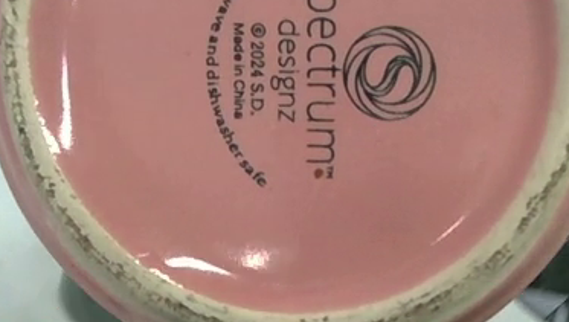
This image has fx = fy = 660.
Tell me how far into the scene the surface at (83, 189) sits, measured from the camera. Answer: It's 3.2in away.
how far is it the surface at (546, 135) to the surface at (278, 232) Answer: I get 1.4in.
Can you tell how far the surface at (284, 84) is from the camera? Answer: Looks like 3.3in.
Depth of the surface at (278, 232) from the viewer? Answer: 3.3in, roughly.
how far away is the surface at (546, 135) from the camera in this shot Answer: 3.1in or so.
